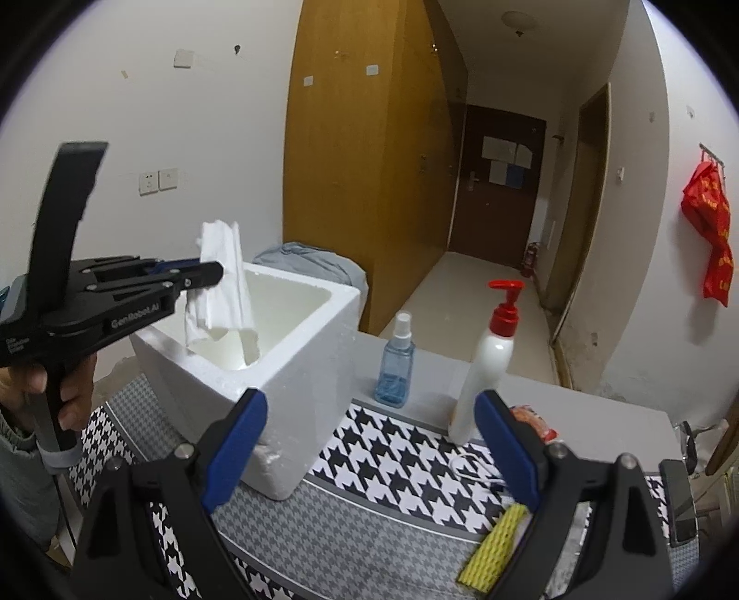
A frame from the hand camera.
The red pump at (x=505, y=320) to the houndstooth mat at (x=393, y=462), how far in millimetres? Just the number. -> 192
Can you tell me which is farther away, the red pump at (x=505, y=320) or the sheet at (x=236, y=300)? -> red pump
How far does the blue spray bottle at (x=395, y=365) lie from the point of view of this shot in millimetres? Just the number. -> 330
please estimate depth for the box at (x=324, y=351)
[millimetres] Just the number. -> 233
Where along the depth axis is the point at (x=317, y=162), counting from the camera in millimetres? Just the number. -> 1285
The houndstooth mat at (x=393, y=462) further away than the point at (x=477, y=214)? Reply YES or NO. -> NO
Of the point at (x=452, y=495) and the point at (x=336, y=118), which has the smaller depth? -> point at (x=452, y=495)
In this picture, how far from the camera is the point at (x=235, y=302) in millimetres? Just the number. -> 192
